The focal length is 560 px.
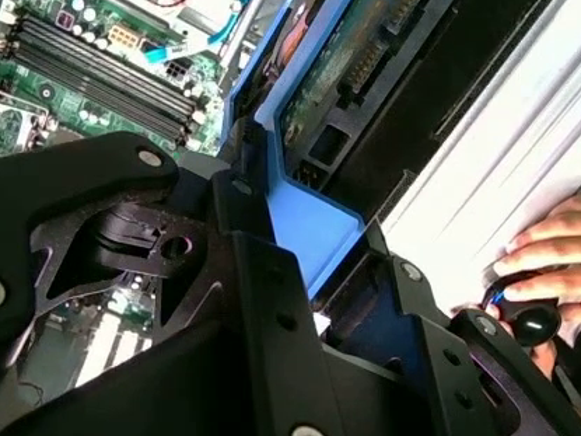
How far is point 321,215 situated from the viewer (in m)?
0.130

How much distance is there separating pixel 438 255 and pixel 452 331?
1.254ft

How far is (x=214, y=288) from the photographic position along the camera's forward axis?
3.76 inches

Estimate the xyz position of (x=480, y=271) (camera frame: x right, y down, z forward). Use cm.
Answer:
(16.9, 4.8, 50.2)

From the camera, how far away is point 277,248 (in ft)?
0.324

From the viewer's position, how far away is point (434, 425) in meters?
0.081

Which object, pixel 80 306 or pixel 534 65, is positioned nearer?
pixel 534 65

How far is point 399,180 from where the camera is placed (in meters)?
0.135

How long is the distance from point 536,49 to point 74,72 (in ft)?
1.093

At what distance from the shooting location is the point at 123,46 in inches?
14.62

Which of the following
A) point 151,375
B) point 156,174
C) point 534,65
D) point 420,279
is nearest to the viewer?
point 151,375

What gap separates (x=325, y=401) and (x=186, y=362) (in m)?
0.020

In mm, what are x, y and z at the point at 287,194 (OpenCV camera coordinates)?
(-1, -5, 129)

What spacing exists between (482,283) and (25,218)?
0.482m

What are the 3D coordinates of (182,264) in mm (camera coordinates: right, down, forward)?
(-22, 9, 112)

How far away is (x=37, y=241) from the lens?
3.26 inches

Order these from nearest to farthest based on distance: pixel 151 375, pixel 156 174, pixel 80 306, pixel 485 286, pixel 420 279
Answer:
pixel 151 375 < pixel 156 174 < pixel 420 279 < pixel 80 306 < pixel 485 286

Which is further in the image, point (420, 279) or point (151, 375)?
point (420, 279)

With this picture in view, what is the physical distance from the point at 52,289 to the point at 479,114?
0.397 meters

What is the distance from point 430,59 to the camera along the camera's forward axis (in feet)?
0.406

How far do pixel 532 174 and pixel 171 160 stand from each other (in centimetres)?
41.1

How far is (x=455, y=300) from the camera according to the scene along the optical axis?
20.34 inches

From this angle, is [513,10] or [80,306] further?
[80,306]
